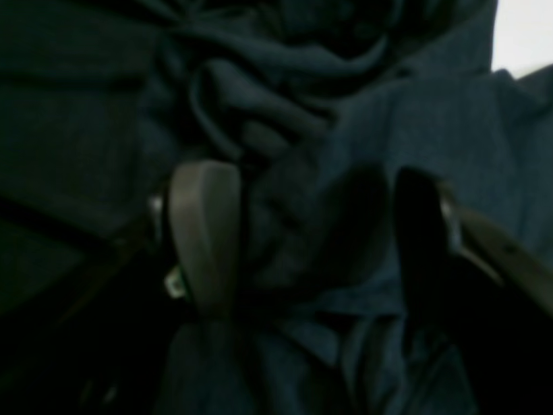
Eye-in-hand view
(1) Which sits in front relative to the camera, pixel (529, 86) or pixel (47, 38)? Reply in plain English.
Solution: Of pixel (529, 86) and pixel (47, 38), nearest the camera position is pixel (529, 86).
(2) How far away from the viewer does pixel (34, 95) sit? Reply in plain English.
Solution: The camera is separated from pixel (34, 95) by 6.0 inches.
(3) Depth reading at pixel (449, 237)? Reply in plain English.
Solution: The range from the camera to pixel (449, 237) is 3.0 inches.
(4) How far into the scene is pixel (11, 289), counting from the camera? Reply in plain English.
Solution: The camera is separated from pixel (11, 289) by 5.5 inches.
